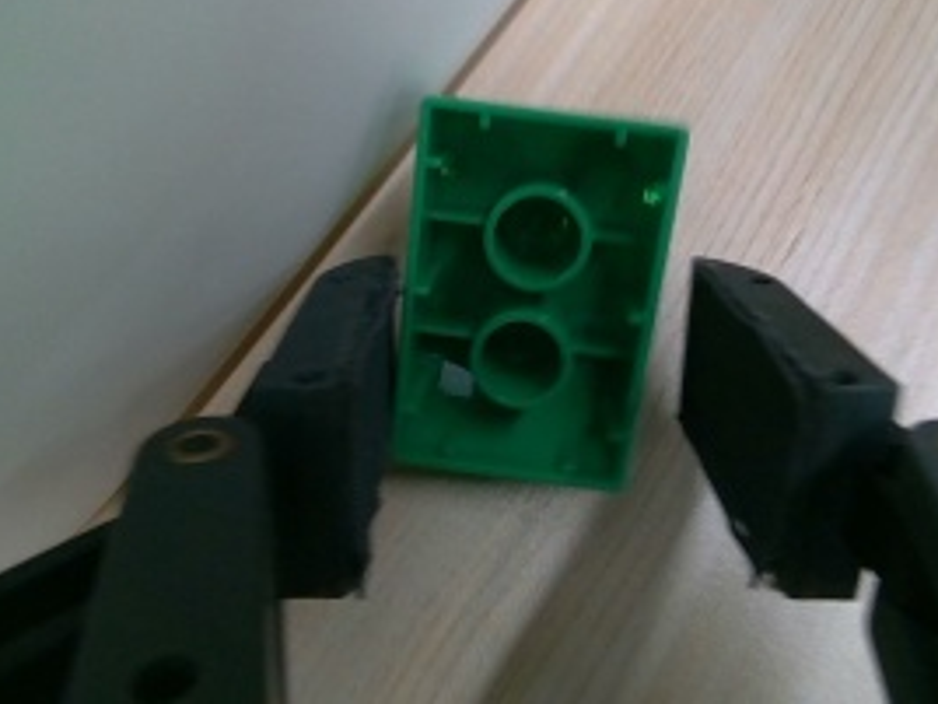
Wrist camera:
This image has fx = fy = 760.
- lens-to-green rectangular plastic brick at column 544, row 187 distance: 8.8 centimeters
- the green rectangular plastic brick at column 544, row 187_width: 2.9 centimeters
